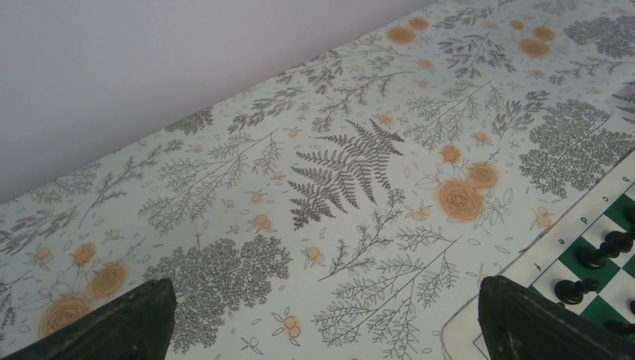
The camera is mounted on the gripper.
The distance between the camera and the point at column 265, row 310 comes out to 26.6 centimeters.
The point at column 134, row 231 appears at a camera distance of 30.6 centimeters.
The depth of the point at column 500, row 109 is 37.9 centimeters.
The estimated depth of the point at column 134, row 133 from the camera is 37.5 centimeters.
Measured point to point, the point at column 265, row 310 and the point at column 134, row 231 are 14.9 centimeters apart.
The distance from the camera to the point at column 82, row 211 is 31.8 centimeters.
